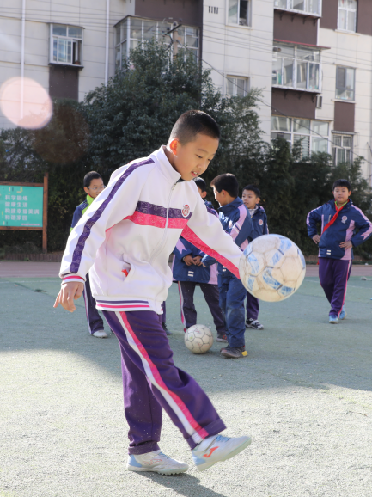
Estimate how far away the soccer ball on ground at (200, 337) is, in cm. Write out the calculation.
Edges: (198, 324), (198, 353)
True size ~ 28.0 cm
Size in pixels = 353 - 324 = 29 px
Focal length ~ 590 px
Distance = focal length * true size / size in pixels = 590 * 28.0 / 29 = 569.7 cm
